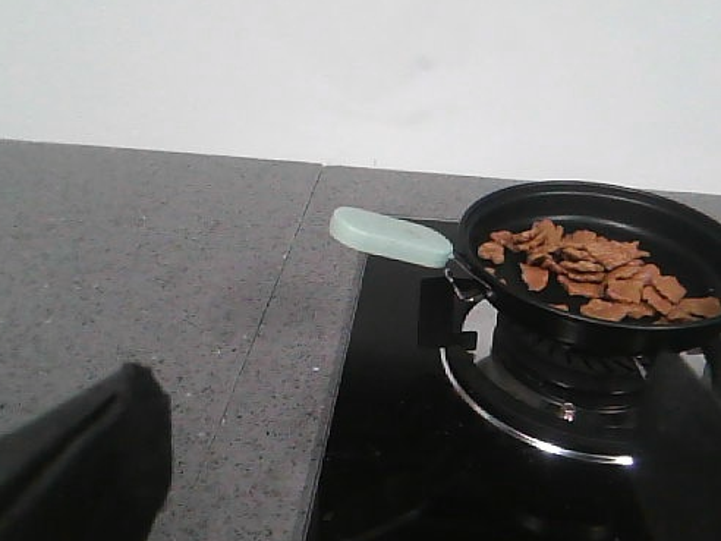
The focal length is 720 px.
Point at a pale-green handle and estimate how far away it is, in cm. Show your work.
Position in the image: (371, 232)
Edges: (330, 222), (451, 253)
Apparent size = sqrt((451 - 330)**2 + (253 - 222)**2) = 125 px
Actual size ~ 6.3 cm
Depth = focal length * actual size / apparent size = 720 * 6.3 / 125 = 36.3 cm
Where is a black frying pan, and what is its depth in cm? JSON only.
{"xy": [693, 249], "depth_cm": 44.8}
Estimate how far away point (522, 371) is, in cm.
41.6
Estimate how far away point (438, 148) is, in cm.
67.6
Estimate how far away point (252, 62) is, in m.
0.640
